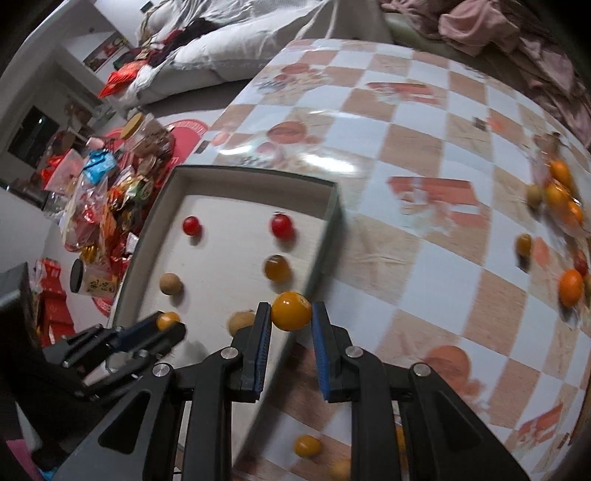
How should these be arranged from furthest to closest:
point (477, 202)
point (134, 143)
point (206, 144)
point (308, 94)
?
point (134, 143), point (206, 144), point (308, 94), point (477, 202)

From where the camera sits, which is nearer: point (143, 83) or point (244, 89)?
point (244, 89)

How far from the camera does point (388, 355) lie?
0.155m

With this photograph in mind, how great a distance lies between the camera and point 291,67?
30.1 centimetres

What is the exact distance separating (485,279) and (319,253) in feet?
0.498

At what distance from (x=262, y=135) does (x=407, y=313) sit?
0.256 meters

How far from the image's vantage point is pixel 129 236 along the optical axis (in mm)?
498

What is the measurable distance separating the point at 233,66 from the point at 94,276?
1.180 m

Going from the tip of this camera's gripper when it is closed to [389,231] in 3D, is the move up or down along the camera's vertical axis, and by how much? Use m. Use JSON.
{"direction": "up", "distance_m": 0.055}

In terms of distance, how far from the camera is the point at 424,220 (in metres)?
0.175

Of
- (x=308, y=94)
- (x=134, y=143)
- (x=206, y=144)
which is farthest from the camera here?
(x=134, y=143)

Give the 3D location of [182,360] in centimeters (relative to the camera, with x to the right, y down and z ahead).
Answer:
(-11.4, 11.3, 20.2)

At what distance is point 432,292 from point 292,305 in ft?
0.405

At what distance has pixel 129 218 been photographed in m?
0.509

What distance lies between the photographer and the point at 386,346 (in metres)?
0.158

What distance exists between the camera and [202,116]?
1.263m

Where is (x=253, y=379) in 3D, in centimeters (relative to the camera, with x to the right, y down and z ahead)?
(-1.2, 4.3, 6.8)

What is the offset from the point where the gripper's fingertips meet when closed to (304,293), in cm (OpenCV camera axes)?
(0.9, -0.7, 3.2)

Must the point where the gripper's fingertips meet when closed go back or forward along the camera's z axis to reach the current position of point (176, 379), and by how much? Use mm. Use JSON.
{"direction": "back", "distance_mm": 64}

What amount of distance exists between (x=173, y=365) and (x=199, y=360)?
0.131 ft

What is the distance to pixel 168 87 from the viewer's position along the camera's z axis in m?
1.232

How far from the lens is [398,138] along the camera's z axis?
0.204 m

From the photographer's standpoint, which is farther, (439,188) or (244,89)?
(244,89)

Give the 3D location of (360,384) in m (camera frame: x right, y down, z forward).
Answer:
(0.022, 0.042, 0.061)

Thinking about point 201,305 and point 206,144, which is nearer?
point 201,305

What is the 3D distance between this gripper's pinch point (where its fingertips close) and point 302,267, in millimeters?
72

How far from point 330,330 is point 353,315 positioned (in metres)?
0.088
